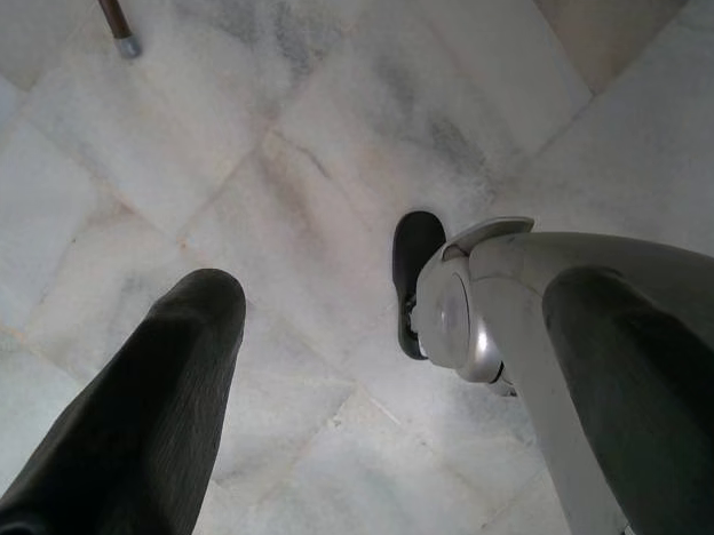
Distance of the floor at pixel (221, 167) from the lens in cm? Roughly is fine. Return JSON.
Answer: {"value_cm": 60}
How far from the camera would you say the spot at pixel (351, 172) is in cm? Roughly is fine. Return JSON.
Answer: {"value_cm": 60}
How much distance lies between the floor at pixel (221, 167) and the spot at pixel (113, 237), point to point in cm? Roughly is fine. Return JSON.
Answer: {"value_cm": 17}
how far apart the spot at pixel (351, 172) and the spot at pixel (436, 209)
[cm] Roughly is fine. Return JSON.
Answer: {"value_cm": 12}
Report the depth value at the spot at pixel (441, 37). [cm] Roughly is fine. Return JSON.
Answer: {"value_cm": 58}
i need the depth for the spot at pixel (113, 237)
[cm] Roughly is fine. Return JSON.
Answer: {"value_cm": 61}
